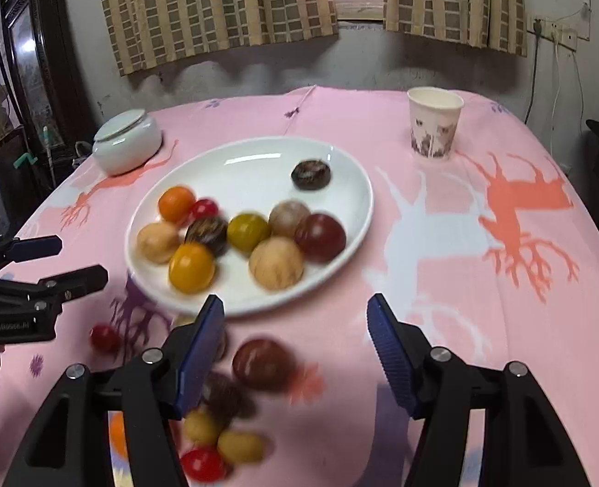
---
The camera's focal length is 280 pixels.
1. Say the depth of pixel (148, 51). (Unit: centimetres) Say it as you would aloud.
seventy-seven centimetres
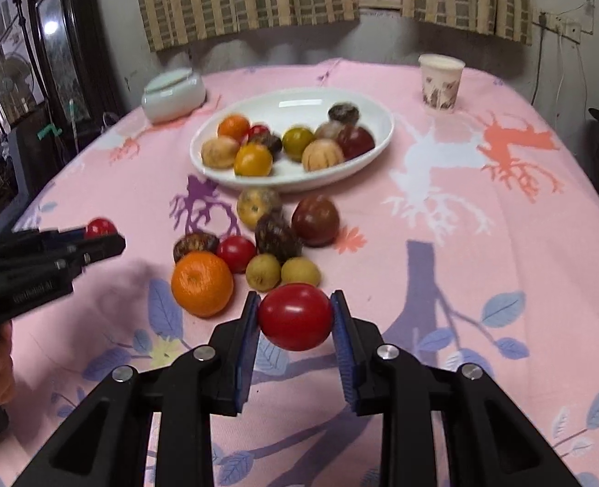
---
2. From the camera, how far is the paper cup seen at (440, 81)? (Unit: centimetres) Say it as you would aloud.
thirty-two centimetres
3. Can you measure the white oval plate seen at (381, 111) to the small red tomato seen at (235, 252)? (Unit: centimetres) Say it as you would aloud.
twenty-six centimetres
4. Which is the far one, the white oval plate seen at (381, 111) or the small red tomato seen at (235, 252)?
the white oval plate
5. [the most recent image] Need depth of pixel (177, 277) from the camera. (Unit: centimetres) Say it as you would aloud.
nineteen centimetres
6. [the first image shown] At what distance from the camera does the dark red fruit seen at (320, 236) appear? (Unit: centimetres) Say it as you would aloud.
twenty-one centimetres
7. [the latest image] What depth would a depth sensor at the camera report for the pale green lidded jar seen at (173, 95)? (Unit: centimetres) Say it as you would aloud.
forty-five centimetres
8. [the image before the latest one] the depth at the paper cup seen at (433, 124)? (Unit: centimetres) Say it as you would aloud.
twenty-eight centimetres
